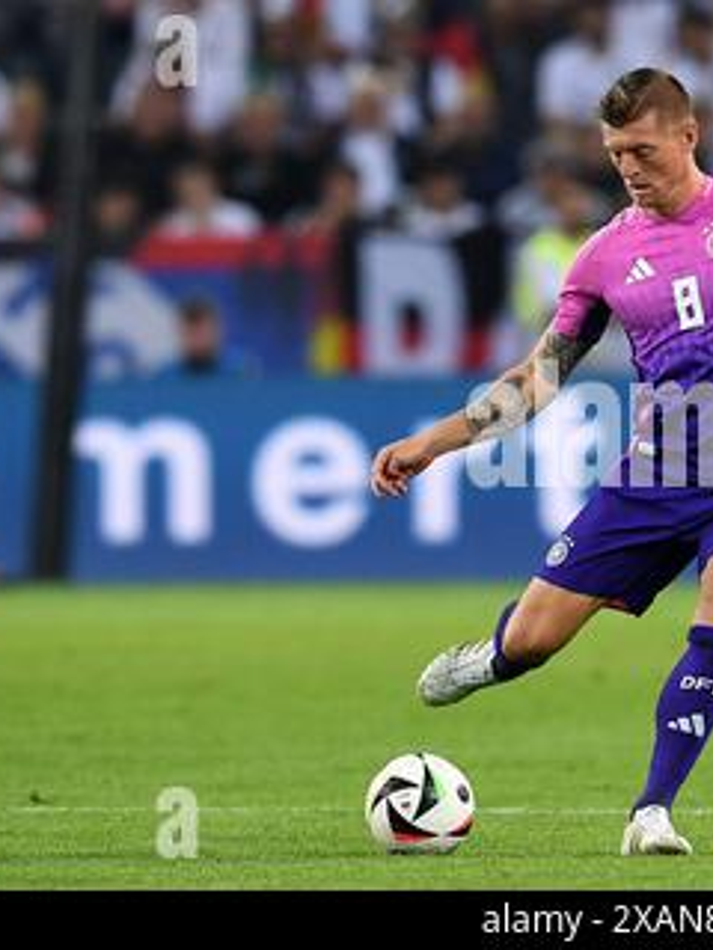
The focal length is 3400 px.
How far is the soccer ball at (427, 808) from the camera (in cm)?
964.1
